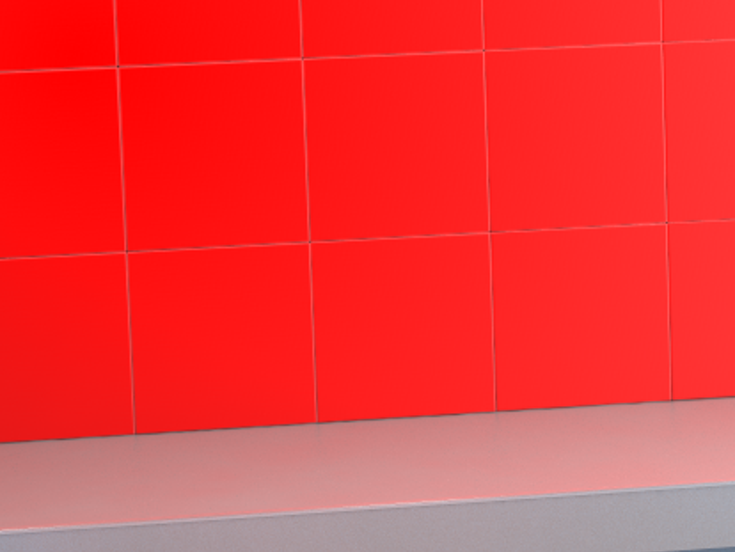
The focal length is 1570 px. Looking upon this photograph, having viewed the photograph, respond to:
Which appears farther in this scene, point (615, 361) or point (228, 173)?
point (615, 361)

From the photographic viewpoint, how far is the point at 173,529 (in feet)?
11.5

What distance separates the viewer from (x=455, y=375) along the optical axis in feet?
14.5

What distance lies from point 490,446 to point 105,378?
1038 mm

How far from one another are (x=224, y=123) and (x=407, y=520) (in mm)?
1222

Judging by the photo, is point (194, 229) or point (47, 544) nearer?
point (47, 544)

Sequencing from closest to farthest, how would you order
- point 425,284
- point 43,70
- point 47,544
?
point 47,544, point 43,70, point 425,284

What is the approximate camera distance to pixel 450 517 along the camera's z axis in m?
3.63

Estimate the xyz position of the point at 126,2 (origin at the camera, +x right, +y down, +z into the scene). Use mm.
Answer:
(-638, -727, 4118)

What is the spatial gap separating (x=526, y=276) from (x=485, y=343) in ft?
0.71

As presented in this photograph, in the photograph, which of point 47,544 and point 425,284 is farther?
point 425,284

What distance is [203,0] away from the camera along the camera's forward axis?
13.6ft

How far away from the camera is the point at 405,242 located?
435cm

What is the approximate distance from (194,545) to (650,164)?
5.70 ft

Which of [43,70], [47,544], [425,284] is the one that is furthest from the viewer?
[425,284]

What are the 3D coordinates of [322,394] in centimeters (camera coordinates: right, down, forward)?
(-13, 32, 437)

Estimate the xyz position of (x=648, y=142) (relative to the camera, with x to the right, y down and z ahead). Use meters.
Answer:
(0.77, -0.37, 4.43)

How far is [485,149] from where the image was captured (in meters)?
4.35

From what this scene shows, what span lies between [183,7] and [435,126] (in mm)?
761

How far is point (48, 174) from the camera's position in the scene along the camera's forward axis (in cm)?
414

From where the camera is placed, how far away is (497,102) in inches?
171

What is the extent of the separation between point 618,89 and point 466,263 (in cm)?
64

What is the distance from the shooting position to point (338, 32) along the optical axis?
167 inches
